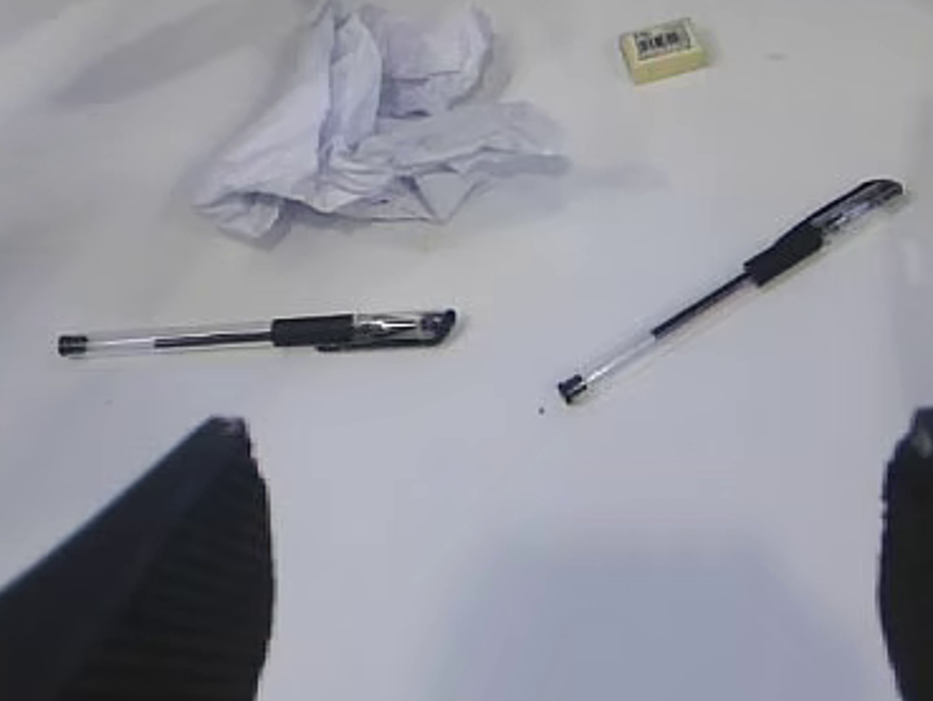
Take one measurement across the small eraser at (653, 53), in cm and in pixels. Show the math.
True size ≈ 3.4 cm
Edges: (626, 61), (702, 39)
Size in the image = sqrt((702 - 626)^2 + (61 - 39)^2) = 79 px
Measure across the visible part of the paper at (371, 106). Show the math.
True size ≈ 8.7 cm
Edges: (363, 8), (381, 218)
Size in the image = sqrt((381 - 363)^2 + (218 - 8)^2) = 211 px
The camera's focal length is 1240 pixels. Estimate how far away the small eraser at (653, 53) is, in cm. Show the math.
Distance from the camera = focal length * true size / size in the image = 1240 * 3.4 / 79 = 53.4 cm
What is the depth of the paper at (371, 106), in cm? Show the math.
Distance from the camera = focal length * true size / size in the image = 1240 * 8.7 / 211 = 51.1 cm
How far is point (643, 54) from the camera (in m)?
0.525
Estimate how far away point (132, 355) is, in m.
0.471
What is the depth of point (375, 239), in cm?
49.3
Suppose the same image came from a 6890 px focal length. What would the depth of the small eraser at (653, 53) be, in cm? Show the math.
Distance from the camera = focal length * true size / size in the image = 6890 * 3.4 / 79 = 296.5 cm
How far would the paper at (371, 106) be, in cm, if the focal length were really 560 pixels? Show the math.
Distance from the camera = focal length * true size / size in the image = 560 * 8.7 / 211 = 23.1 cm
